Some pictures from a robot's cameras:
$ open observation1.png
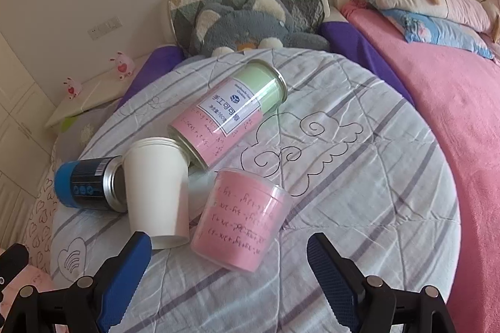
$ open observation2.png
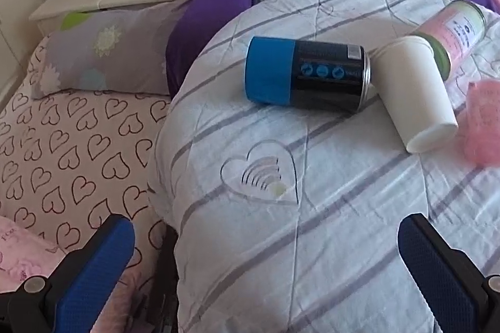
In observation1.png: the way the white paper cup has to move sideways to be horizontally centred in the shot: right.
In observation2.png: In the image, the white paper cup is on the right.
